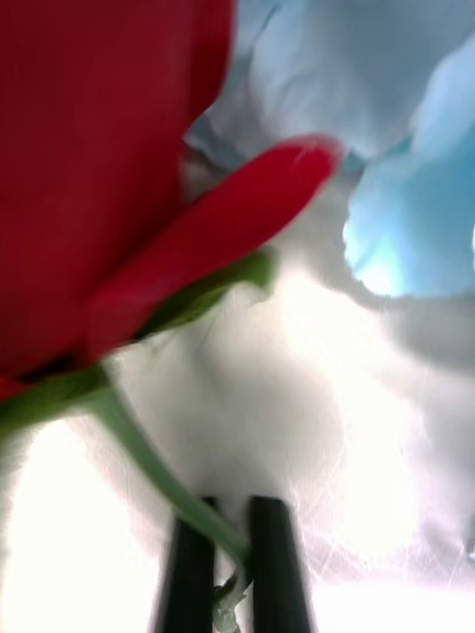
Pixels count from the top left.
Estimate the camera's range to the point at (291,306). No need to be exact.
Depth: 8 cm.
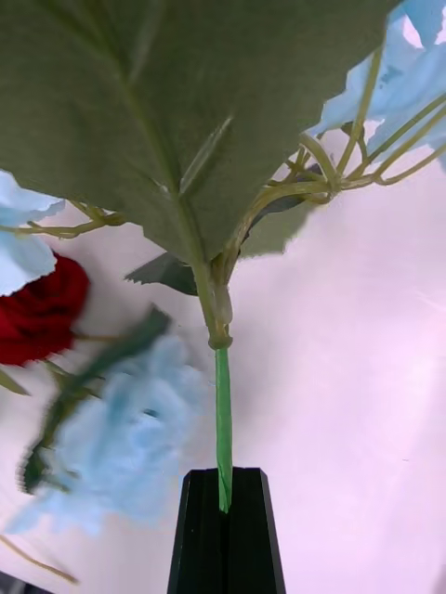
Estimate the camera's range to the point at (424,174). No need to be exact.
Depth: 18 cm.
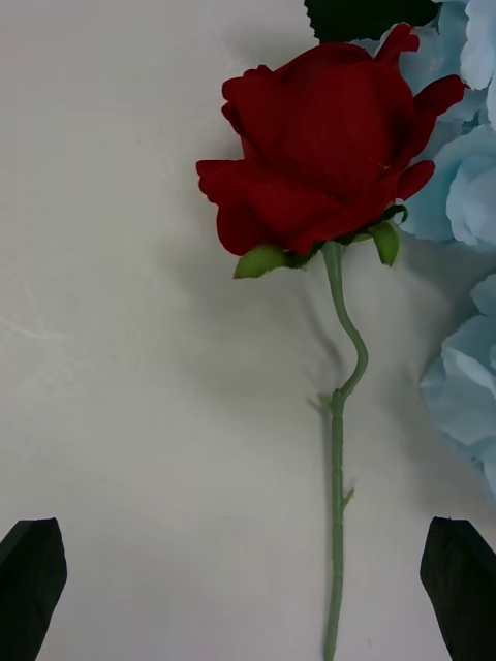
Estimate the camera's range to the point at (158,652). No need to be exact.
Depth: 22 cm.
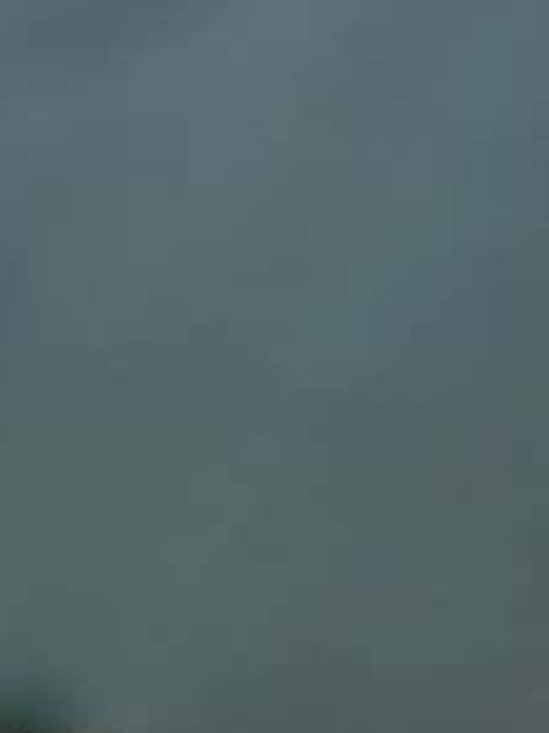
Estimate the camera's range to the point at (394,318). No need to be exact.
Depth: 10 cm.
